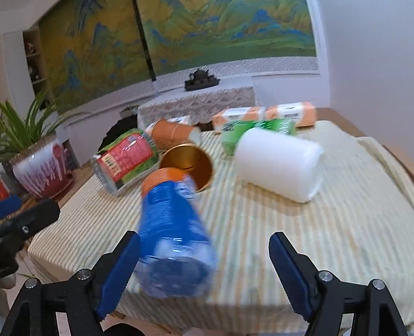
What's the z-distance of the striped tablecloth near (317, 231) from the camera, in centimetres? Round it. Number only.
18
What's the z-distance of the surface at (81, 211) from the camera, in centimetres? Round it. Number only.
29
What's the z-distance of the surface at (129, 238) from the camera, in centimetres? Round it. Number only.
10
What's the z-distance of the surface at (64, 263) from the camera, in centimetres? Round it. Number only.
19
What's the z-distance of the surface at (142, 49) from the camera, in centimetres? Round it. Number only.
158
What's the z-distance of the surface at (43, 275) from the camera, in centimetres? Round it. Number only.
24
Would you say the surface at (125, 293) lies more than 30 centimeters from where the camera is? Return a boolean.
False
